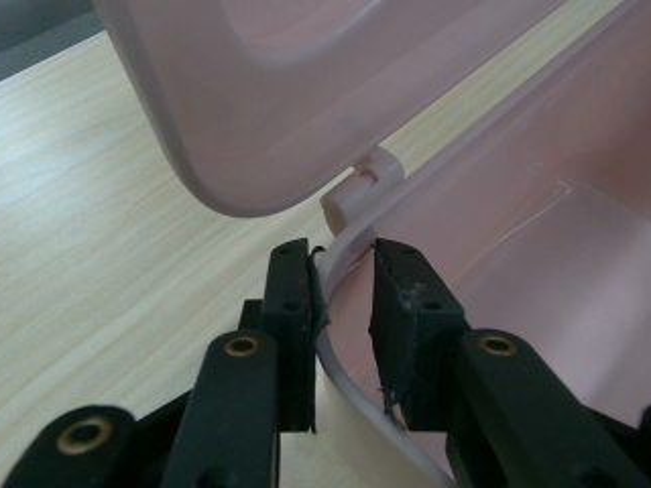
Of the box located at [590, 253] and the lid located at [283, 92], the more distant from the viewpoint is the box.
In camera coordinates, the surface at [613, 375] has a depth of 8.1 in.
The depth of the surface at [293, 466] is 7.4 in.
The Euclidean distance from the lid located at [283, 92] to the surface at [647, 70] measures 8.3 in.
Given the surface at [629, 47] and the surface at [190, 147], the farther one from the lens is the surface at [629, 47].
